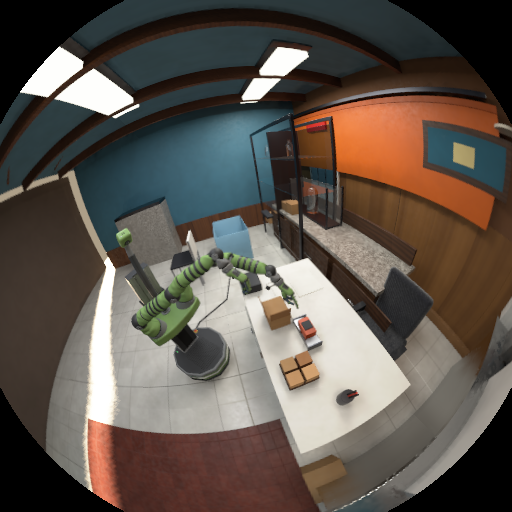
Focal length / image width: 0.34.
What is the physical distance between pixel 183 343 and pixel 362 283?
1.911 metres

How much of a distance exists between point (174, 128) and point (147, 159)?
0.935m

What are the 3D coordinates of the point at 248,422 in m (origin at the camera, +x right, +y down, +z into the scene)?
(-0.071, 1.571, 1.097)

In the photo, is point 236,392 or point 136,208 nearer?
point 236,392

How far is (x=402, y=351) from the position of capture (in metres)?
0.848

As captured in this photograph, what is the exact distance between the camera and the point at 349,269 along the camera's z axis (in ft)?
4.896

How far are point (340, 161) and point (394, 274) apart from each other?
7.824 ft

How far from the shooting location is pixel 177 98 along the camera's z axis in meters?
1.841

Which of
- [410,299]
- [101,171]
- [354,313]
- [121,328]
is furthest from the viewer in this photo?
[101,171]

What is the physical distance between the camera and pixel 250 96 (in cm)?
223.6

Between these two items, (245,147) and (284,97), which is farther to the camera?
(245,147)

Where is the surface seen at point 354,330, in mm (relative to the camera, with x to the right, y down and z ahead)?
(727, 550, 1054)

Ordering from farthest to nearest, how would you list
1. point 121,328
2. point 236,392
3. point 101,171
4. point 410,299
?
point 101,171 → point 121,328 → point 236,392 → point 410,299

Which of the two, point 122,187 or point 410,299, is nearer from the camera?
point 410,299

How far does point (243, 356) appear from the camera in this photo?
1749 mm

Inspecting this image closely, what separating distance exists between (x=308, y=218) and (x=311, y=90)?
112.68 inches

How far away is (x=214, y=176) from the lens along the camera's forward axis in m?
3.693

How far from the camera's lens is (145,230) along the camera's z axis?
131.07 inches

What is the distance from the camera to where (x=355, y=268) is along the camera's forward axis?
56.74 inches

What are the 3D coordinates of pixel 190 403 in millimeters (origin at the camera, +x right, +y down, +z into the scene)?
(-696, 1568, 1276)

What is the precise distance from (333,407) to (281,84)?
4198 millimetres

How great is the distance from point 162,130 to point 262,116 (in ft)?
7.661

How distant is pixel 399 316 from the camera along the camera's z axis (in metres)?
1.014
